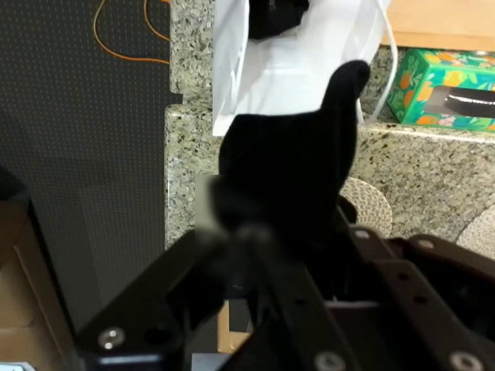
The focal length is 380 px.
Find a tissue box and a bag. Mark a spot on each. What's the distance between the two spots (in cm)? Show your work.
Tissue box: at (461, 90), depth ≈ 68.2 cm
Bag: at (273, 71), depth ≈ 57.9 cm
Difference in the image plane ≈ 34.4 cm
Depth difference = 68.2 - 57.9 = 10.3 cm
Distance = sqrt(difference in the image plane^2 + depth difference^2) = sqrt(34.4^2 + 10.3^2) = 35.9 cm
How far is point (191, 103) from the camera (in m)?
0.69
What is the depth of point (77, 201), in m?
2.10
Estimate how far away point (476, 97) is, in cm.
69.3
